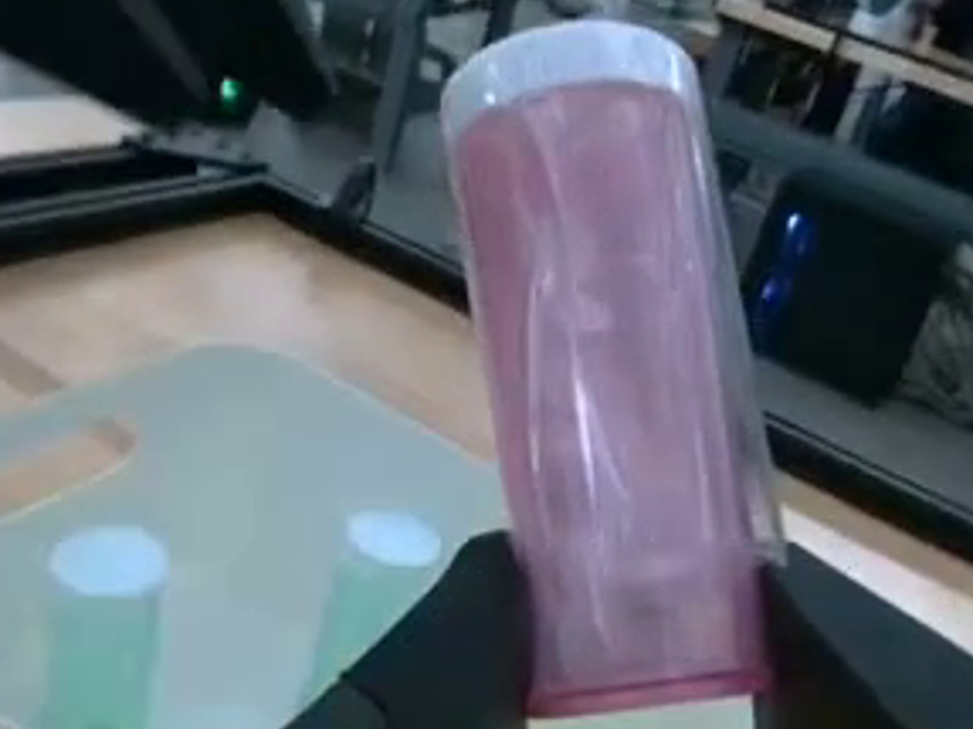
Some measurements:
(1) I'm about to grab the pink bottle. How wide is it (inches)?
Solution: 1.0 inches
(2) Length of the pink bottle (inches)?
Solution: 2.5 inches
(3) Could you estimate how far the pink bottle is from the camera (inches)?
Solution: 4.2 inches
